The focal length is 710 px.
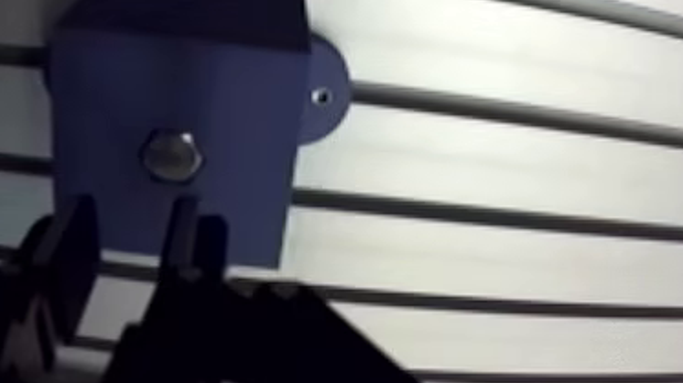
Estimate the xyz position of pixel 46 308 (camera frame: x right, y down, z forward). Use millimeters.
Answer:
(-59, 24, 131)

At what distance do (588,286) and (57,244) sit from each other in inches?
10.64

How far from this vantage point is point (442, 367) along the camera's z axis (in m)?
0.354

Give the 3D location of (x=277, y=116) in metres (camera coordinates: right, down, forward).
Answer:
(-0.018, -0.021, 0.199)

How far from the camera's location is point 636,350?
36.3cm

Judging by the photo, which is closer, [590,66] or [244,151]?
[244,151]

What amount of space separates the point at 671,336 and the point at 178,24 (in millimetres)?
315

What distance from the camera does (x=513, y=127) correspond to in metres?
0.286

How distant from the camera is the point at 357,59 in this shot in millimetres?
266

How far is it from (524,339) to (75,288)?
25.8cm

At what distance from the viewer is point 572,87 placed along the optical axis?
0.278 meters

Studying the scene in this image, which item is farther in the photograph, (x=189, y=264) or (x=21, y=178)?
(x=21, y=178)

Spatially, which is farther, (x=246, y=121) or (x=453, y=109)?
(x=453, y=109)

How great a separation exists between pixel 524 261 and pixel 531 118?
71 mm

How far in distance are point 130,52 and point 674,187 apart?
25.3 cm

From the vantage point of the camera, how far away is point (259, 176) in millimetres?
209

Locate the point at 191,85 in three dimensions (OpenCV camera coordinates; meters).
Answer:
(-0.042, -0.030, 0.192)

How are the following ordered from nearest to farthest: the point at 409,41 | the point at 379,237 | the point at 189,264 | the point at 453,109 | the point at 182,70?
the point at 189,264 < the point at 182,70 < the point at 409,41 < the point at 453,109 < the point at 379,237

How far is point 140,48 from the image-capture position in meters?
0.186

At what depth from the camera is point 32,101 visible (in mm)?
264

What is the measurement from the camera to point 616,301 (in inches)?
13.43

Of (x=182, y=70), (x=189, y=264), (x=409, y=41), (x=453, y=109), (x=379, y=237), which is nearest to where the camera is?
(x=189, y=264)

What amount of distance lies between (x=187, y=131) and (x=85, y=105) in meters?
0.031
